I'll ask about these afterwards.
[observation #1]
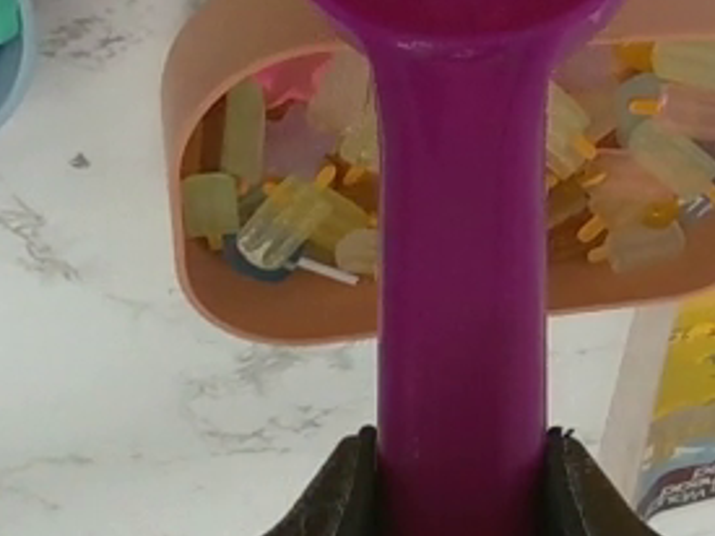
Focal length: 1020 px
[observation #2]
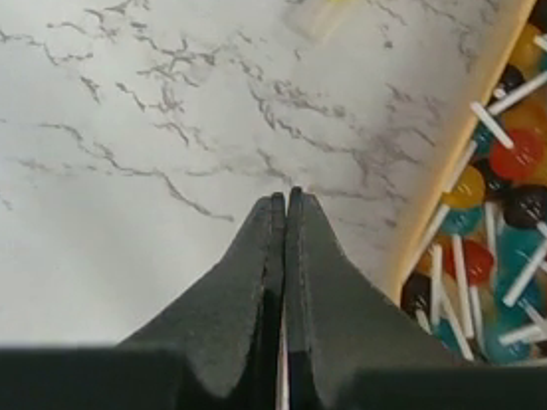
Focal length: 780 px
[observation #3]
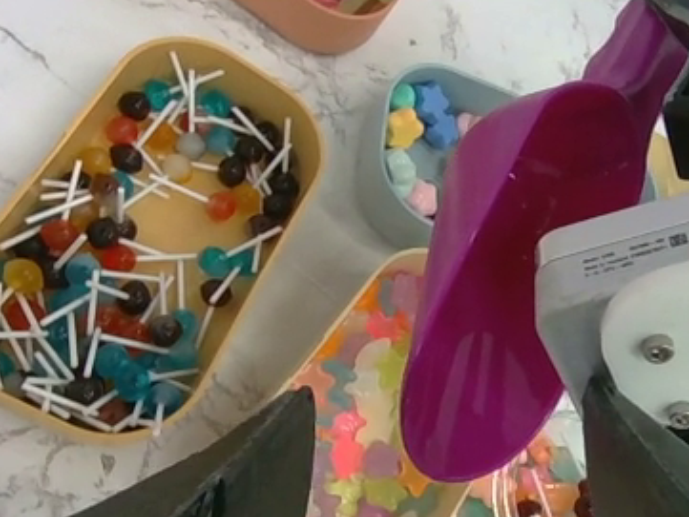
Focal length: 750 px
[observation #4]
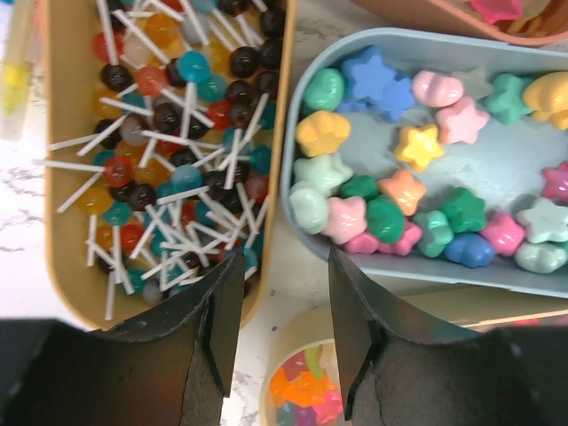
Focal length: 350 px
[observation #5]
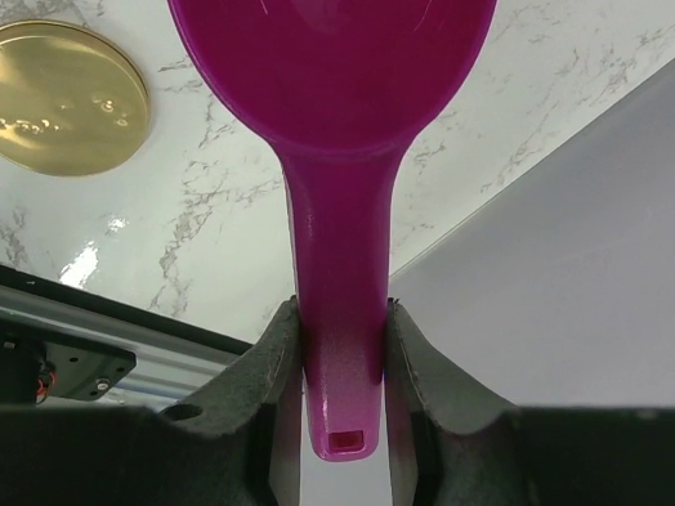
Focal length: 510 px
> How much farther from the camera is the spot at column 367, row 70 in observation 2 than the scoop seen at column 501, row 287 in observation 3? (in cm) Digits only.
7.8
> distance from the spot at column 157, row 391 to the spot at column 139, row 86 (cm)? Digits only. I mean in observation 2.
22.6
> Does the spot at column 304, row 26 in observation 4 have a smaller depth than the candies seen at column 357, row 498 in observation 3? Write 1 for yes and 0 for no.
1
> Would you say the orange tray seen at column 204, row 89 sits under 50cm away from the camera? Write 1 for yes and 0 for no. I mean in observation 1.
1
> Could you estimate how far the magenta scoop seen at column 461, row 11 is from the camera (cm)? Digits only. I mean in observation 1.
12.7
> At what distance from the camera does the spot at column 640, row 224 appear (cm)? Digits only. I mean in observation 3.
13.4
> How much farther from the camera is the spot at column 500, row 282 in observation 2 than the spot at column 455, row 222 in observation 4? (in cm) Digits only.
6.6
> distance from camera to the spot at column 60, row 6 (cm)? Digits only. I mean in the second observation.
25.2
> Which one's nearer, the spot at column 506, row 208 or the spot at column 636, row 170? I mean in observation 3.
spot at column 506, row 208
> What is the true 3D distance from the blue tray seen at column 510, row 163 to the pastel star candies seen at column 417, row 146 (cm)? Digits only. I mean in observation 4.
5.6
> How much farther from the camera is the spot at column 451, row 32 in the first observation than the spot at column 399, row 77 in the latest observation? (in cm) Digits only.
3.7
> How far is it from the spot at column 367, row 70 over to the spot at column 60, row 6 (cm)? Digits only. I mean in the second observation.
10.3
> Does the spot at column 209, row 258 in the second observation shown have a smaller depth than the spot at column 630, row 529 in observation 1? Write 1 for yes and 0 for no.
0
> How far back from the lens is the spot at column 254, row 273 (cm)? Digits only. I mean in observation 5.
41.1
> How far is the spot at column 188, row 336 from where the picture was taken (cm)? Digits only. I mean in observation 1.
35.0
